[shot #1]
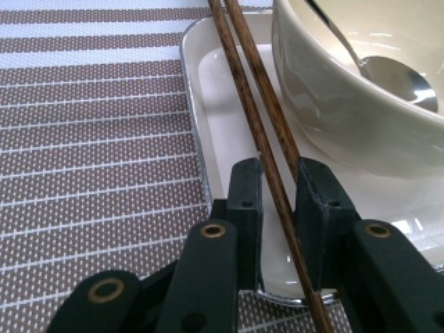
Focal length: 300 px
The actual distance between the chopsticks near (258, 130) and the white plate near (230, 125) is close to 0.6 inches.
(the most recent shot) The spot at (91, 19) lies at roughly 7.2 inches from the camera.
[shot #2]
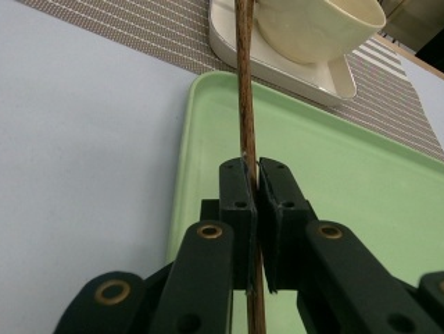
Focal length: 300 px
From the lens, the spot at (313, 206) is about 7.7 inches away.
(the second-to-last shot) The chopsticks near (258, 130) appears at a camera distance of 5.6 inches.
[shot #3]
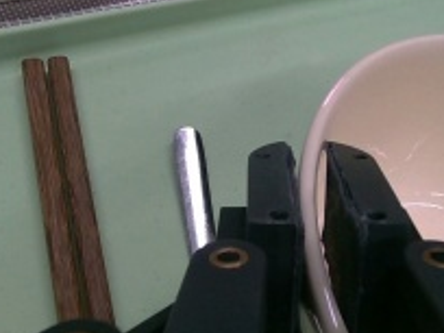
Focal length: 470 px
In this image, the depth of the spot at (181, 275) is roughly 5.5 inches.
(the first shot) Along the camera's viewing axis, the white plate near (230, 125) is 6.0 inches out.
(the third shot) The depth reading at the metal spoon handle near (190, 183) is 6.0 inches.
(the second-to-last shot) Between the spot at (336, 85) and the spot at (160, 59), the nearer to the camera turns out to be the spot at (160, 59).
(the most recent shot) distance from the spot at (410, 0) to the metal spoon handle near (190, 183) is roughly 6.5 inches
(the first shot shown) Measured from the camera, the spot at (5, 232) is 4.8 inches away.
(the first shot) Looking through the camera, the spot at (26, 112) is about 5.9 inches away.
